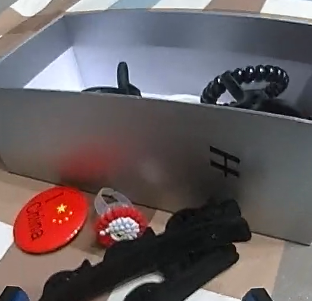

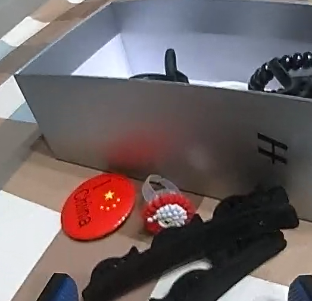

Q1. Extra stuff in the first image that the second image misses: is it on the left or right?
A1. right

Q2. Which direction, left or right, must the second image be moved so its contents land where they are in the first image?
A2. left

